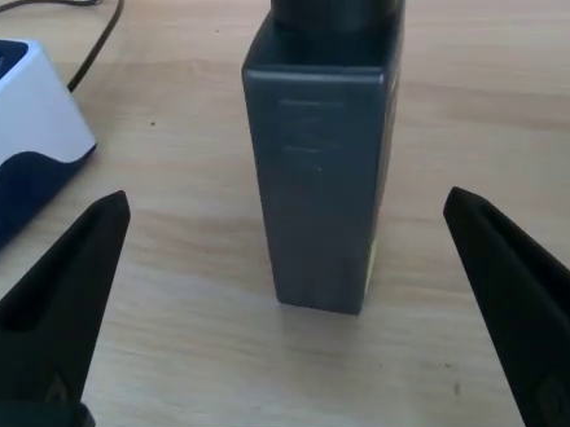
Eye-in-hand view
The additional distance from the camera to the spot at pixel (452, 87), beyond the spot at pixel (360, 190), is 6.1 inches.
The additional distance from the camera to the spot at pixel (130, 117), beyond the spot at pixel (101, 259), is 6.6 inches.
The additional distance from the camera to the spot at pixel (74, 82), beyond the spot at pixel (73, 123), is 2.2 inches.
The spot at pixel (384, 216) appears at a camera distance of 7.6 inches.
